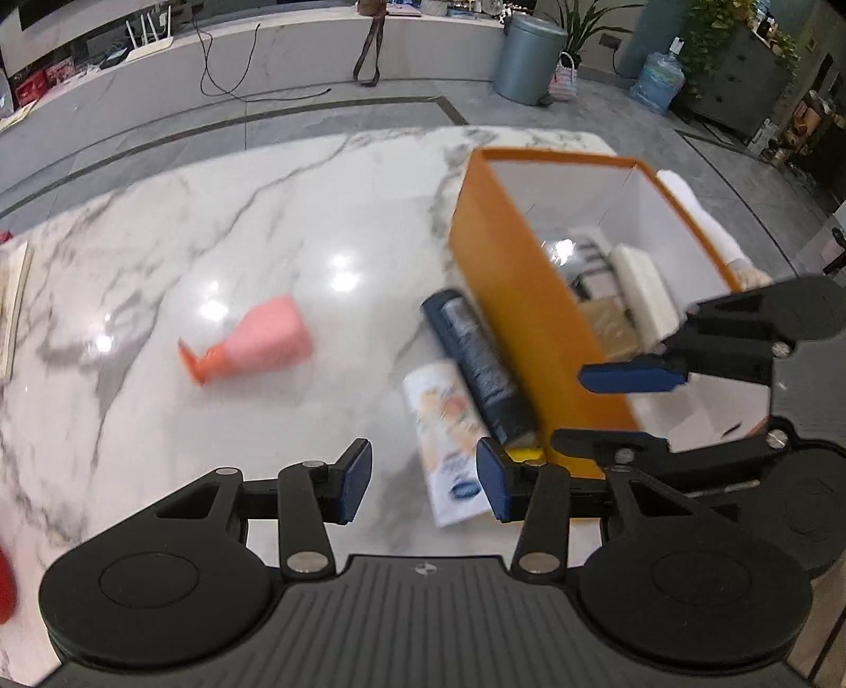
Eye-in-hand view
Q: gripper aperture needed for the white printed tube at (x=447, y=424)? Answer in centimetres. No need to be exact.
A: 5
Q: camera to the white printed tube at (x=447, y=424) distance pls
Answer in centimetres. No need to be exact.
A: 27
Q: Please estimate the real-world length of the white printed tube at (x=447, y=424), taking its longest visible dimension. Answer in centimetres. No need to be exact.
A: 11
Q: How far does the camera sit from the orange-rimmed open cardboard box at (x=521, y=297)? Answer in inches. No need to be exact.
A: 11
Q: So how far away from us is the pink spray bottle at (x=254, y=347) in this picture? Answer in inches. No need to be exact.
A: 11
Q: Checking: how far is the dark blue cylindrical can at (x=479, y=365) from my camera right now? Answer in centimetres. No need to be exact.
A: 30
